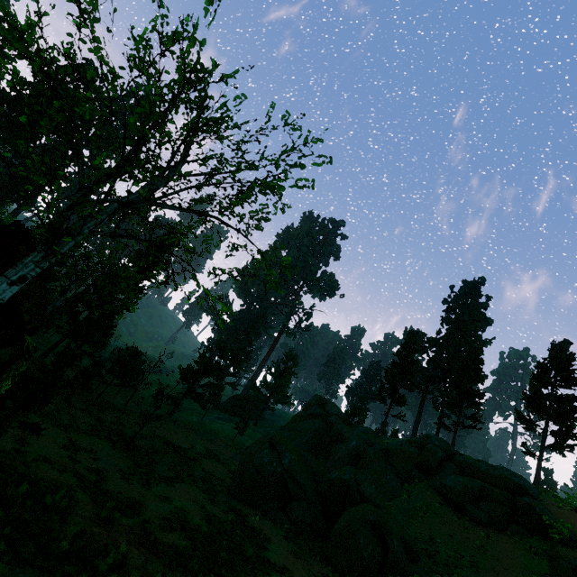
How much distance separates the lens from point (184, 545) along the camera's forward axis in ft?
32.8

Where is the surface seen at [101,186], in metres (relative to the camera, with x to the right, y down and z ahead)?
(-5.75, -3.15, 8.88)

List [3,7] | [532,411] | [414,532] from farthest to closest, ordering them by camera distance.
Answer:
[532,411], [414,532], [3,7]

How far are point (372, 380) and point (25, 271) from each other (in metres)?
71.9

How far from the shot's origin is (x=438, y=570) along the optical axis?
691 inches

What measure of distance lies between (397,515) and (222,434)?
22.3 meters

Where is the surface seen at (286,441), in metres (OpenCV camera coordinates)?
(-0.18, 12.51, 23.62)

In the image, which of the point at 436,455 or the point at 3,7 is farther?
the point at 436,455

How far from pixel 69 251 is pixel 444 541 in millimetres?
38557

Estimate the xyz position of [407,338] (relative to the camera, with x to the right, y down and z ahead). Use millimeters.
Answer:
(18387, 7702, 44406)

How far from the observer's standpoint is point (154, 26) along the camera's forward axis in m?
7.56

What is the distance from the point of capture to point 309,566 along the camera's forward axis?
15.2 meters

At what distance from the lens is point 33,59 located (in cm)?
993

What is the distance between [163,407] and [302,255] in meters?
45.4

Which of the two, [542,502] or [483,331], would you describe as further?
[483,331]

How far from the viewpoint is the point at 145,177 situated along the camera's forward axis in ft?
27.4

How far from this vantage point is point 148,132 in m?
7.64

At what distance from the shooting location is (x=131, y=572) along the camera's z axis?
7.60 meters

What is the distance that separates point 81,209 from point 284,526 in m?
21.2

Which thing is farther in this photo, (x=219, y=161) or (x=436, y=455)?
(x=436, y=455)

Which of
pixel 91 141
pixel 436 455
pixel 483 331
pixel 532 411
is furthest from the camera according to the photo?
pixel 91 141

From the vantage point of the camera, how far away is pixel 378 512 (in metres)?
18.0

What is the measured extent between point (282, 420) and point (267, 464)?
4772 centimetres
